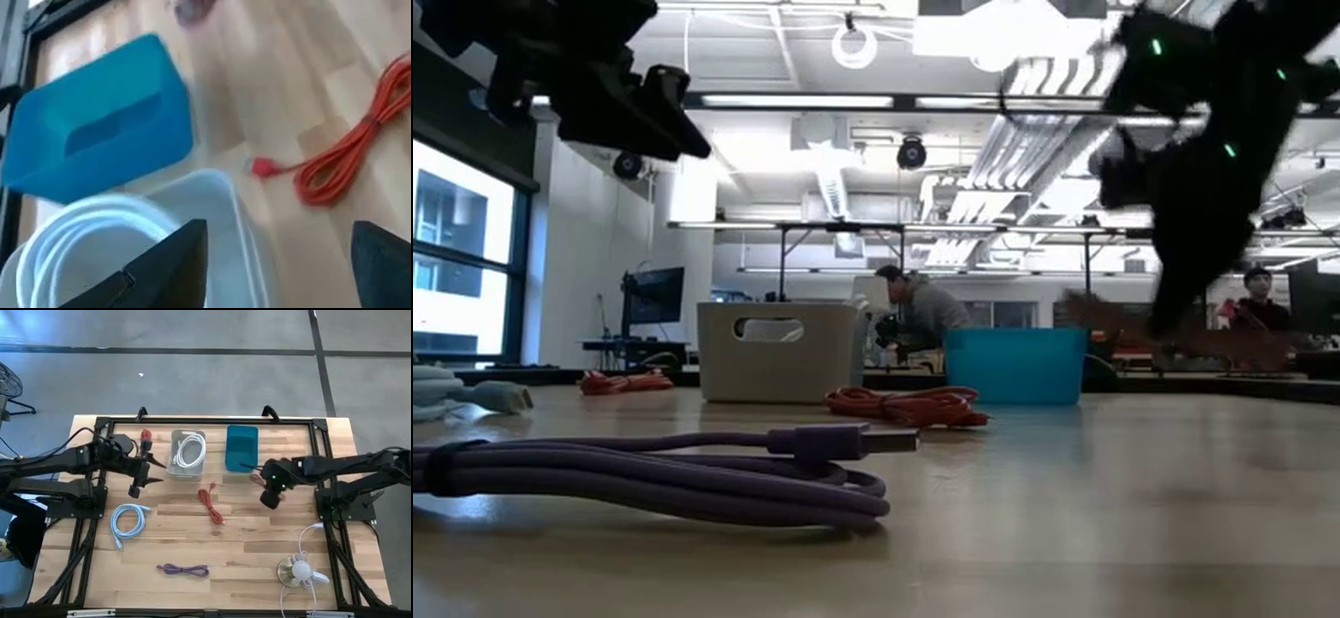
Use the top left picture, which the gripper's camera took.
Query: Must the end effector translate rightward to align with the white bin near (223, 273)? (yes/no)
Result: no
Query: To aim straight at the white bin near (223, 273), how far up or down in the tool frame should the gripper travel in millimeters?
Result: down: 131 millimetres
Query: how far in front of the tool tip is the white bin near (223, 273), along the approach
[millimeters]
Result: 184 millimetres
